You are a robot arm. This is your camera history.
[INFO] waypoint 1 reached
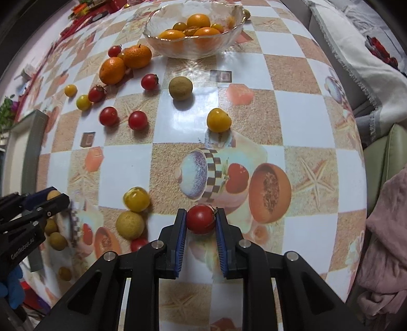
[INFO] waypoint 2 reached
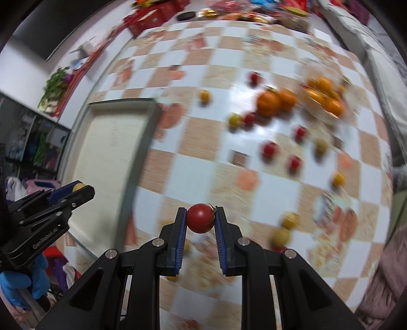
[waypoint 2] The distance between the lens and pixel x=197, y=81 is 25.7 centimeters.
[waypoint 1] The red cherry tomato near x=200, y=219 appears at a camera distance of 10.1 centimeters.
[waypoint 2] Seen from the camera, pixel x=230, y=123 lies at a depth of 21.2 centimeters.
